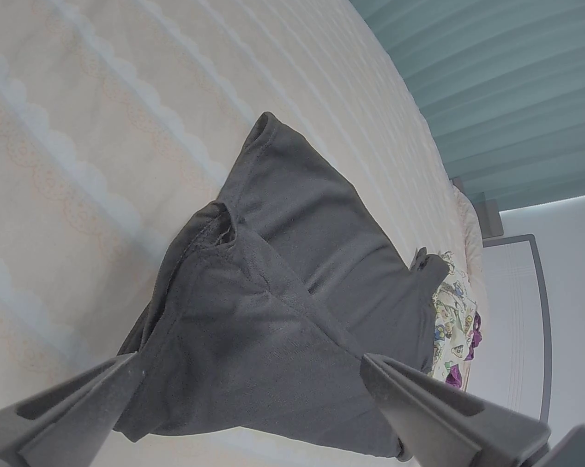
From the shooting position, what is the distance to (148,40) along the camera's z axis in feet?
0.49

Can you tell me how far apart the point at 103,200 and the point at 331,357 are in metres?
0.24

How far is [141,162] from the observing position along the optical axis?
13.5 centimetres

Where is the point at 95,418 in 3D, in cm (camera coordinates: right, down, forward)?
(-5.7, 5.7, 4.5)

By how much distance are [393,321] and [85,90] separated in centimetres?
45.5

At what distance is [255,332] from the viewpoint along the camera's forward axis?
16.8 centimetres

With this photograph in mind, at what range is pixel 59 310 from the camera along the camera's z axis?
0.281ft

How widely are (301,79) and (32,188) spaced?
0.33 metres

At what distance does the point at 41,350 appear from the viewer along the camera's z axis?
0.240 feet

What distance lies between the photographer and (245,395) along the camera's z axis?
0.493ft

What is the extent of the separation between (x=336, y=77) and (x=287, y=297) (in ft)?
1.30

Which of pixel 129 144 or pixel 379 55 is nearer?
pixel 129 144

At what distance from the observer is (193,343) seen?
13.3 cm

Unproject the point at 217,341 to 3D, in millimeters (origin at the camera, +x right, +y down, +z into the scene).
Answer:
(-48, 72, 144)

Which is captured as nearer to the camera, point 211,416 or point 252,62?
point 211,416

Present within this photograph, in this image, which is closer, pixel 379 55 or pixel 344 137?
pixel 344 137

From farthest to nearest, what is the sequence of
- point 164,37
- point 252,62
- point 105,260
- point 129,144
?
point 252,62
point 164,37
point 129,144
point 105,260

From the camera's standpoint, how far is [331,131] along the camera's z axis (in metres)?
0.32

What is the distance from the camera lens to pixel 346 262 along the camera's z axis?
0.911 ft

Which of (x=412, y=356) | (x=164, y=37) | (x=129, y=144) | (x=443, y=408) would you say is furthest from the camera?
(x=412, y=356)

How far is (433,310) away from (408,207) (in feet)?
0.79

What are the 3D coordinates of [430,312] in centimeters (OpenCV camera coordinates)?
(31.1, 16.9, 49.0)
